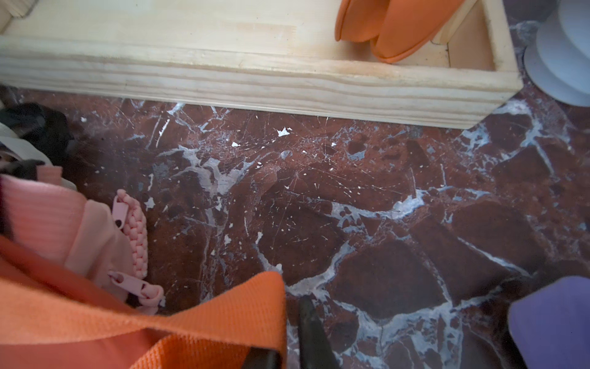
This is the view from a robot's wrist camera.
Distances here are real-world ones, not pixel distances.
<question>How far is it from the point at (361, 92) over to the point at (346, 276)? No need to be exact. Write numbers in words.</question>
<answer>fifteen centimetres</answer>
<question>In terms of distance to the camera, which is greater: the point at (82, 188) or the point at (346, 276)?</question>
<answer>the point at (82, 188)</answer>
<question>how far away is the point at (368, 132) from the point at (501, 57)
No need to be exact. Write numbers in words.</question>
<answer>eleven centimetres</answer>
<question>How much distance separates the camera from the point at (439, 255)? No need to be exact. Write numbers in words.</question>
<answer>seventeen centimetres</answer>
<question>Is it the case that the point at (368, 132) is closer to the camera than the point at (361, 92)? Write 1 for yes and 0 for no.</question>
<answer>0</answer>
<question>I'd like the distance from the camera to the point at (501, 57). No need to be exact. Write numbers in words.</question>
<answer>seventeen centimetres</answer>
<question>Please verify whether the lens is less than 10 centimetres from the point at (476, 18). Write 1 for yes and 0 for no.</question>
<answer>0</answer>
